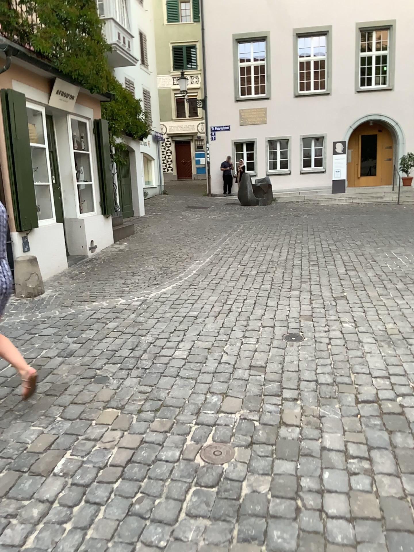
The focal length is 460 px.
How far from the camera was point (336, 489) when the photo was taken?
2.19 m

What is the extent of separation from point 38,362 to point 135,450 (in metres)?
1.54

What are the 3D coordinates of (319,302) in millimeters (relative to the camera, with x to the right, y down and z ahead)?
(1197, 296, 4957)

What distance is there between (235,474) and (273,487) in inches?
8.3

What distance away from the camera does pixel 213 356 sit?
3758 mm

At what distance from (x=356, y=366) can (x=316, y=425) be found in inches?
34.8

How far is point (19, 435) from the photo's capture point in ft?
8.89

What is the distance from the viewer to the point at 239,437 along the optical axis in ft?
8.66

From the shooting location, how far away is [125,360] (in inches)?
147

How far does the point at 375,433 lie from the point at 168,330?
7.22 ft

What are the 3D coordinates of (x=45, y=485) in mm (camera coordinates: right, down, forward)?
(-804, 1043, 2279)

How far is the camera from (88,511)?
6.90ft

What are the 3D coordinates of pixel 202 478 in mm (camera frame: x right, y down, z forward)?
(-26, 1021, 2301)

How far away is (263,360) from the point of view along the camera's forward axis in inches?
144

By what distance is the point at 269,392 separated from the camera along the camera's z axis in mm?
3139

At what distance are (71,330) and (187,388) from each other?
1671 millimetres

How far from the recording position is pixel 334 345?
3.86 m
